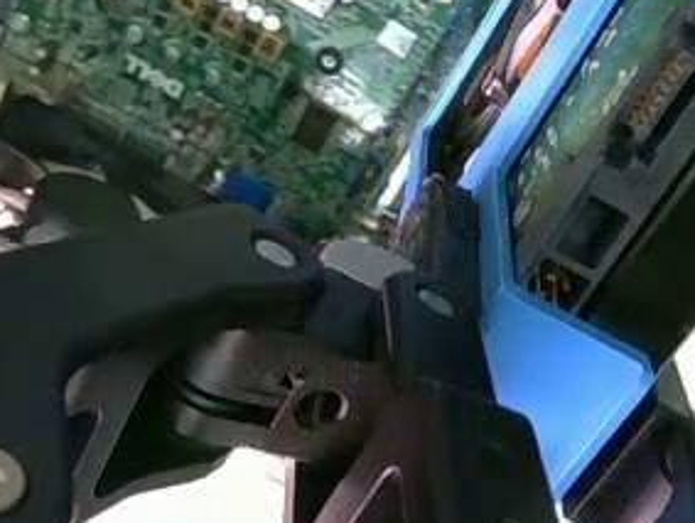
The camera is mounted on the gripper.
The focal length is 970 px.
### For this image, determine the depth of the spot at pixel (x=345, y=52).
42.2 cm

### What's the distance from my viewpoint to the spot at pixel (x=563, y=111)?
14.8 cm

### Check: the spot at pixel (x=131, y=136) nearer than 20 cm to camera?
no

### Give the 3D distance separating the spot at pixel (x=362, y=60) and the spot at pixel (x=89, y=99).
12.2 cm

### What distance separates the spot at pixel (x=89, y=99) from the camera?
44.9 cm

### In this picture, how far from the camera is the spot at pixel (x=430, y=453)?
8.5 cm

